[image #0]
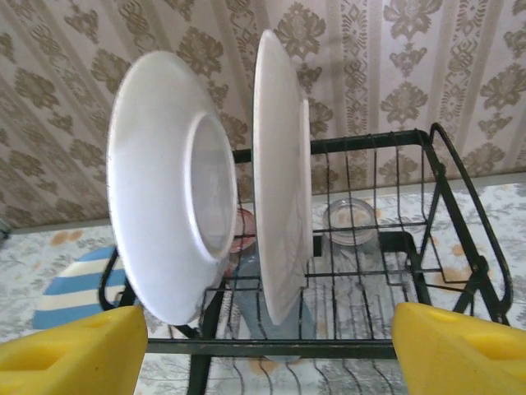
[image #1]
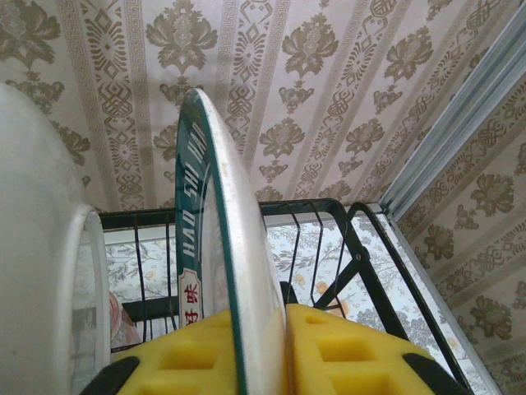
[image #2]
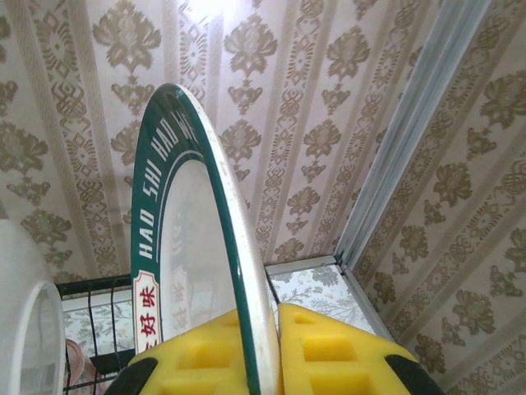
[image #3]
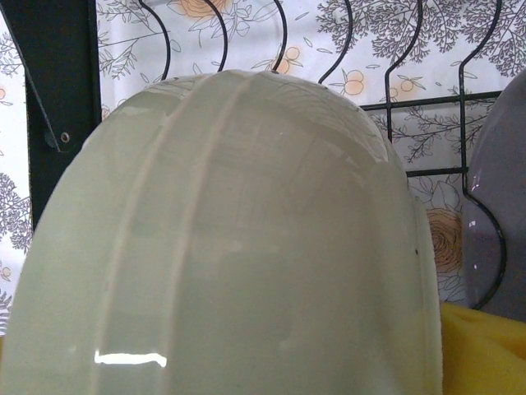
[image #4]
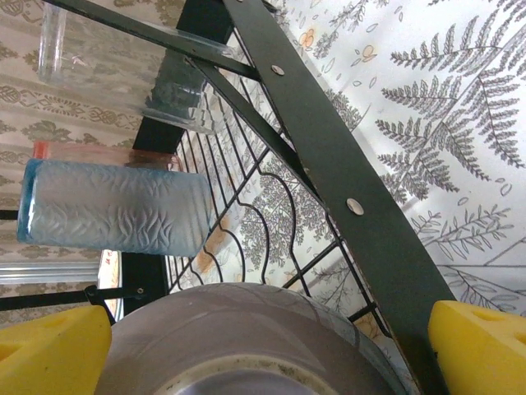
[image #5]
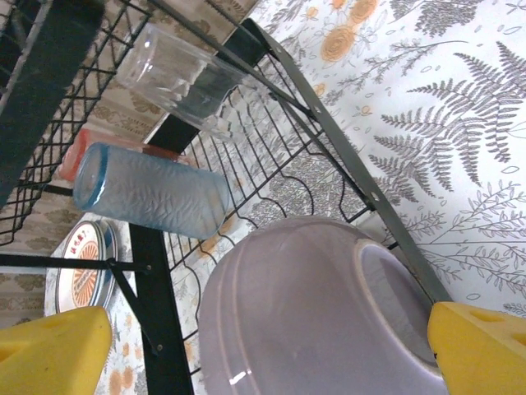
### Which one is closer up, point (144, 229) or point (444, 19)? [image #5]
Point (444, 19) is the nearer one.

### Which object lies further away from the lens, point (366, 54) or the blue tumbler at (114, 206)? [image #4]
The blue tumbler at (114, 206) is farther.

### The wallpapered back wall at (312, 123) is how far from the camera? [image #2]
I'd say 0.500 m.

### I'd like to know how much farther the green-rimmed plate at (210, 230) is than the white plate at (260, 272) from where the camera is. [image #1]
About 0.095 m.

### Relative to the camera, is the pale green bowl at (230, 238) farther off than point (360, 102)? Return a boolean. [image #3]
false

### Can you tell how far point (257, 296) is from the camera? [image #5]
0.141 m from the camera.

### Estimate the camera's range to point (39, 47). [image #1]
I'd estimate 0.289 m.

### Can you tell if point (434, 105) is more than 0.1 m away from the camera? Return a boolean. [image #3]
true

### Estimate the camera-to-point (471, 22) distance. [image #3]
I'd say 0.179 m.

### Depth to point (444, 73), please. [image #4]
0.155 m, roughly.

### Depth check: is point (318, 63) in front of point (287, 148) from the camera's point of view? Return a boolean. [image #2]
true

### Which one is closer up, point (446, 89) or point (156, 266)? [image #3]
Point (156, 266), it seems.

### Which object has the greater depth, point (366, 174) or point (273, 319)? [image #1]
The more distant is point (366, 174).

